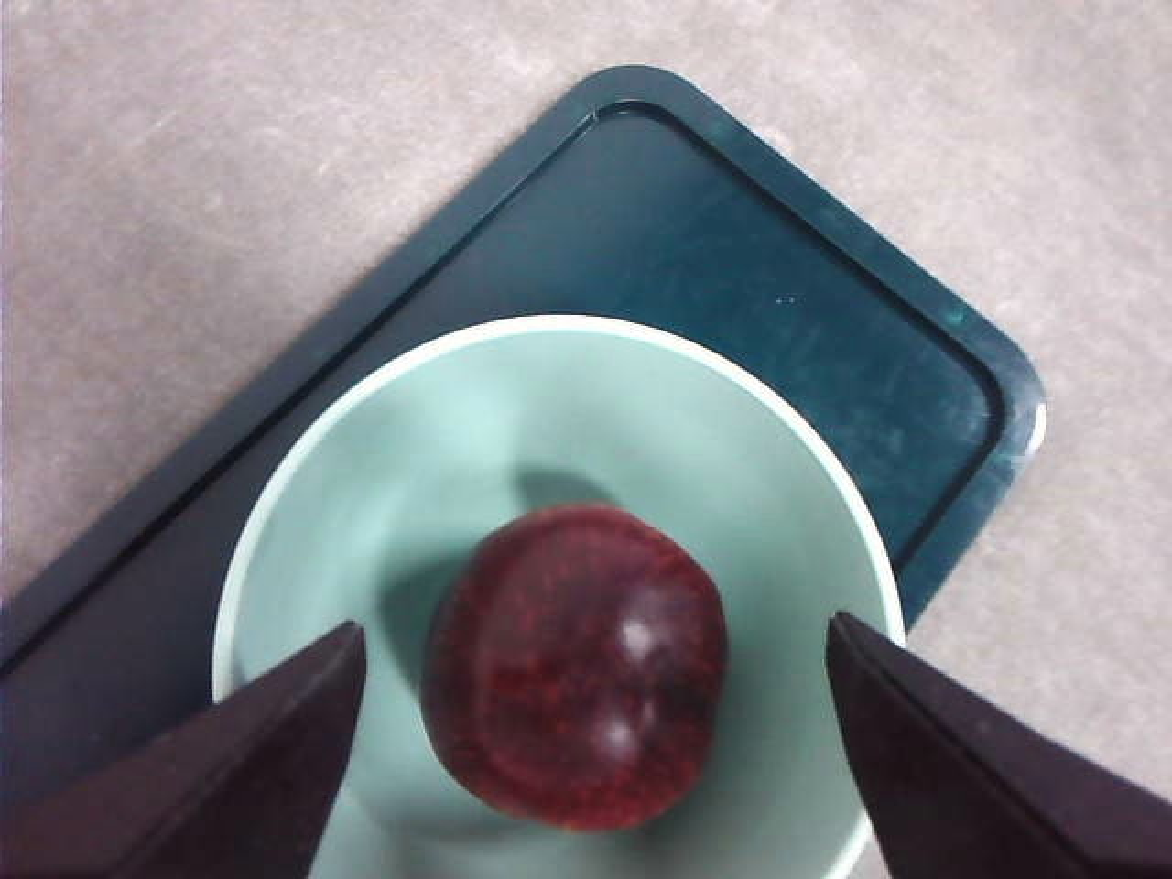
gripper aperture needed for the dark maroon plum at 577,669 in mm?
60
Distance from camera: which is greater, the dark maroon plum at 577,669 or the teal bowl at 368,477?
teal bowl
The dark tray at 770,257 is how far from the camera in mm?
242
